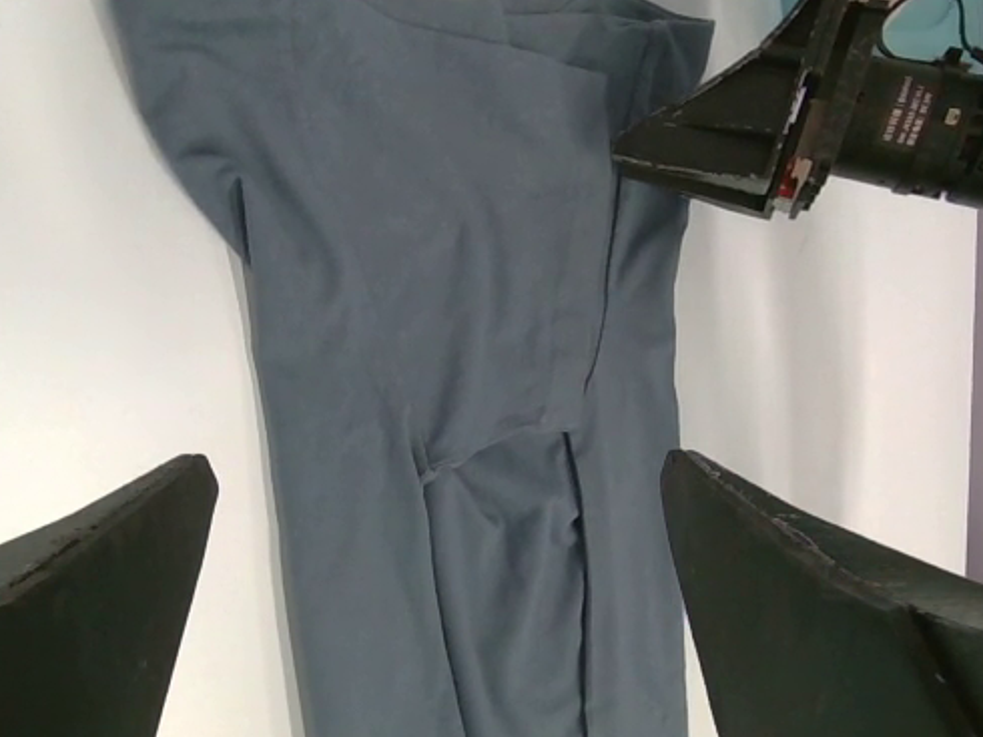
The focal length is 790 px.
the grey cloth @ <392, 145> lateral side:
Left.
